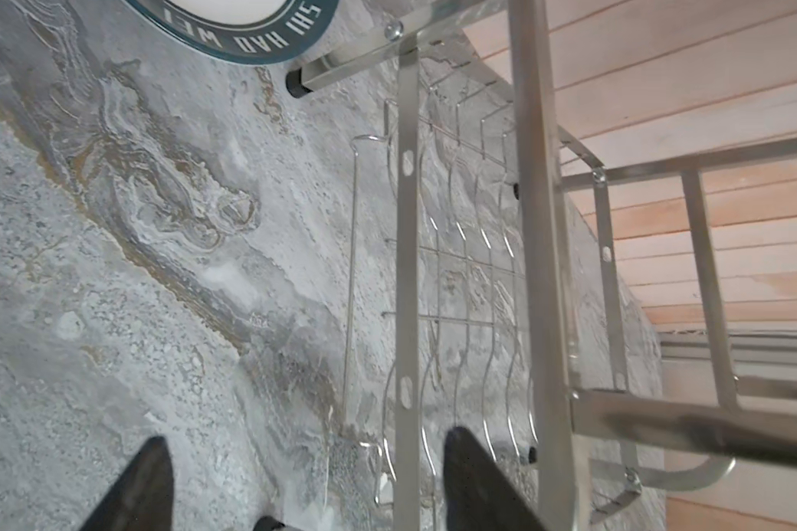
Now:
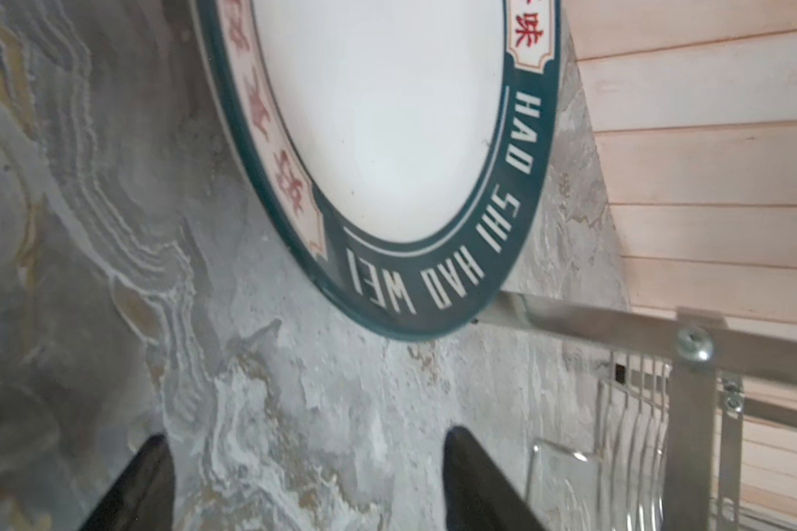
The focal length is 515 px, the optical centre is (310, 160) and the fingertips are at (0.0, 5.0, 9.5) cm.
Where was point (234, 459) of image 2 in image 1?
[121, 126]
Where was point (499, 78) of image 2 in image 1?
out of view
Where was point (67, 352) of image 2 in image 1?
[7, 41]
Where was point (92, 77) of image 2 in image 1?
out of view
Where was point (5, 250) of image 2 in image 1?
out of view
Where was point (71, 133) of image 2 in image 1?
out of view
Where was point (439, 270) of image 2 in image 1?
[250, 39]
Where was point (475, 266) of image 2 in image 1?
[282, 40]
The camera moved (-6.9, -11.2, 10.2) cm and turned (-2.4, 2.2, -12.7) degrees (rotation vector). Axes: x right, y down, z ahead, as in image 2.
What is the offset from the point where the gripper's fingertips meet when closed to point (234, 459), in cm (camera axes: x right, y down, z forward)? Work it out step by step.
Match in image 1: (121, 126)
Lens distortion: small
Without the rotation = (121, 126) rotated by (2.4, -2.2, 12.7) degrees = (112, 60)
Shift in y = 60 - 459 = -399 px
Pixels from centre = 60 - 160 = -100 px
Depth = (focal length * move down - pixels from centre * move ahead) / shift = (515 * (-11.2) - (-100) * 10.2) / (-399) = (-5768 - (-1020)) / (-399) = -4748 / (-399) = 11.9 cm
Right of the camera ≈ -1.7 cm
Down from the camera ≈ 6.4 cm
Offset = (right, down, depth) - fingertips = (-1.7, 6.4, 11.9) - (0.0, 5.0, 9.5) = (-1.7, 1.4, 2.4) cm
Between the fingers? no
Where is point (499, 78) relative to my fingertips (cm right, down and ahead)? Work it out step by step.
Match in image 1: out of view, so can't triangulate
Estimated depth ≈ 22.0 cm
Right of the camera ≈ 8.1 cm
Down from the camera ≈ -3.3 cm
Offset = (right, down, depth) - fingertips = (8.1, -3.3, 22.0) - (0.0, 5.0, 9.5) = (8.1, -8.3, 12.5) cm
Between the fingers? no
